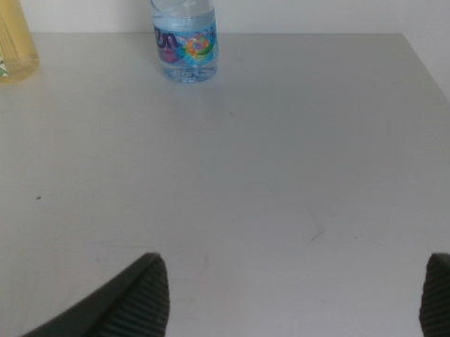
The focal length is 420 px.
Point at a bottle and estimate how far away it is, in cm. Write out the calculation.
Position in the image: (184, 17)
Edge pixels: (157, 43), (216, 37)
Size in the image = √((216 - 157)² + (43 - 37)²) = 59 px
Real size ≈ 6.4 cm
Distance = focal length · real size / size in the image = 420 · 6.4 / 59 = 45.6 cm
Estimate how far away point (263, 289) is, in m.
0.262
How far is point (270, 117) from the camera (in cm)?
42.7
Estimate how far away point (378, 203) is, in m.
0.328
